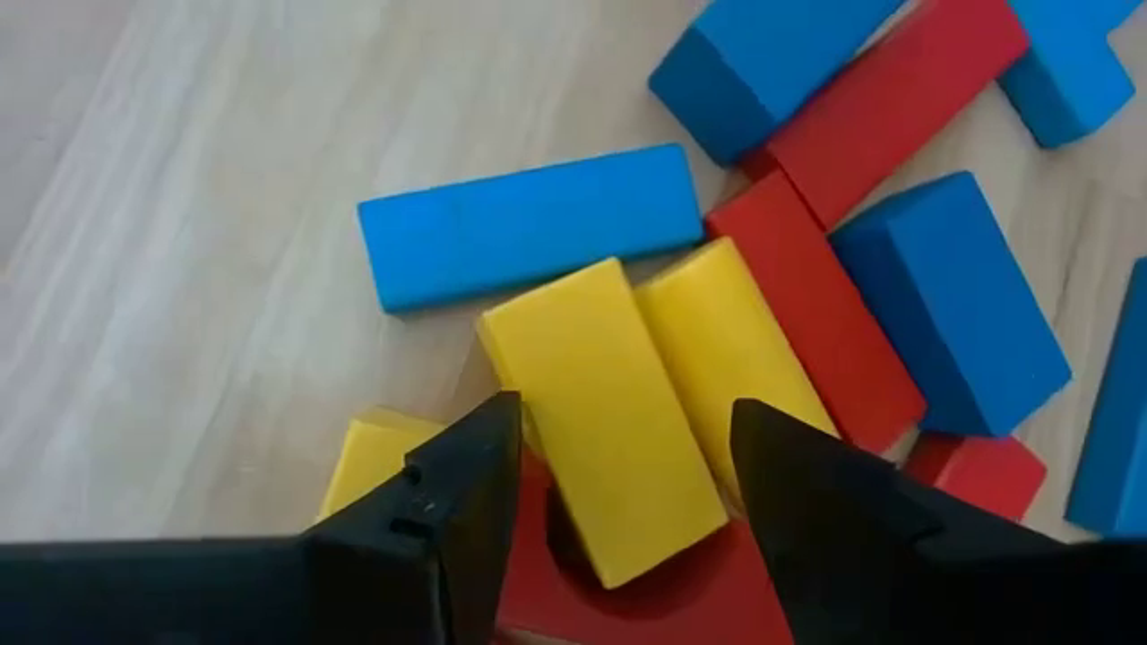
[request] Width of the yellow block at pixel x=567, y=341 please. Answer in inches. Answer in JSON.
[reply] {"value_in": 1.1}
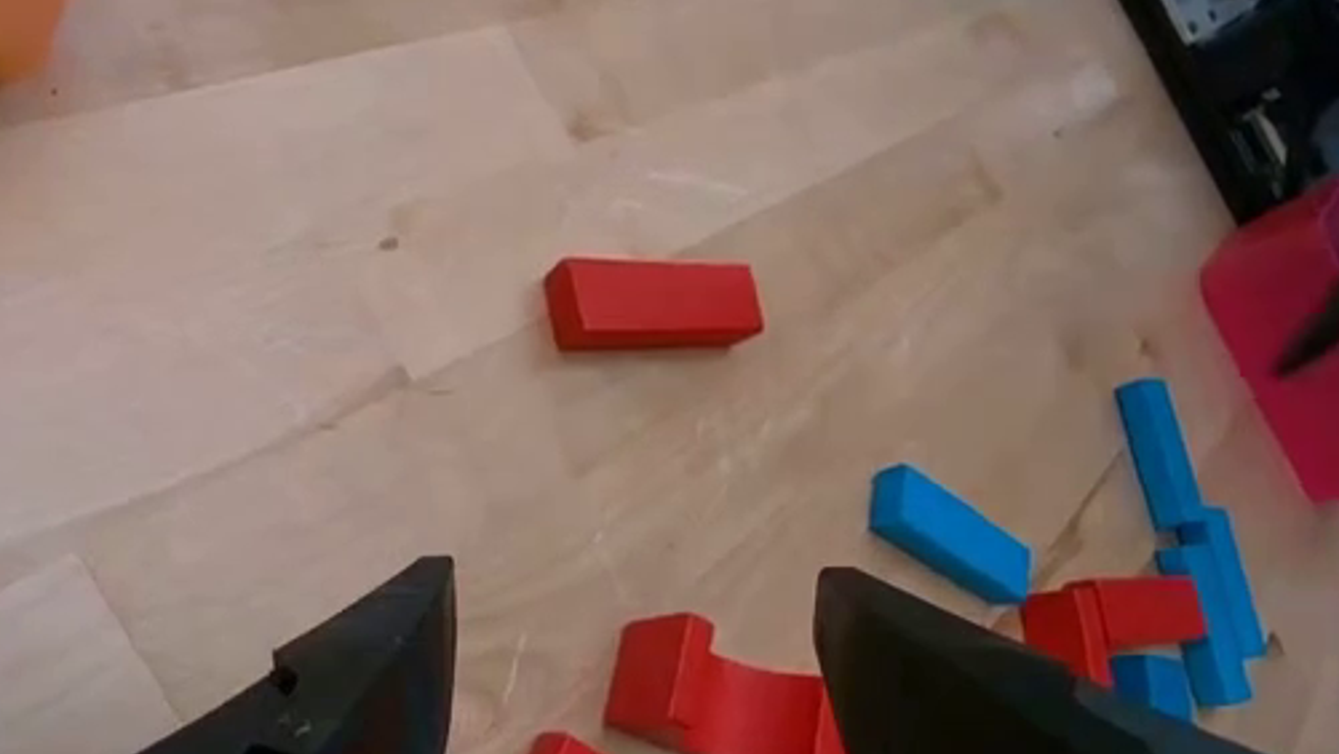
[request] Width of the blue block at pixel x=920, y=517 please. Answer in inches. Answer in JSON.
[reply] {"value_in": 1.1}
